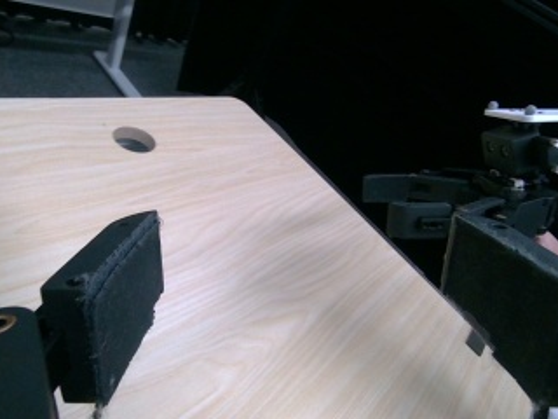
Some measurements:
Input: Where along the depth axis is the spot at pixel (515, 231), counting from the camera? Tell me briefly.
Output: Somewhere near 3.3 inches.
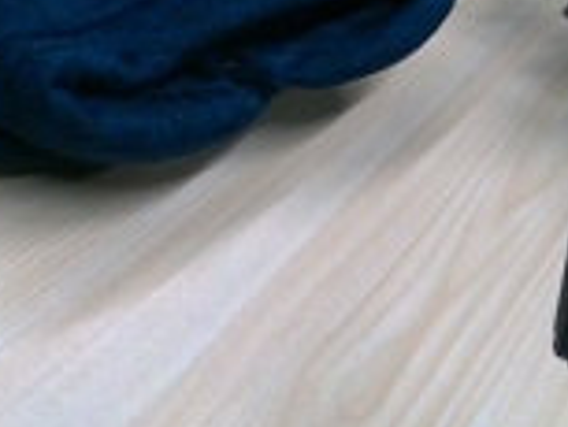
Input: Where along the depth axis is the spot at pixel (477, 254), counting from the camera? Tell me briefly.
Output: Somewhere near 9.6 inches.
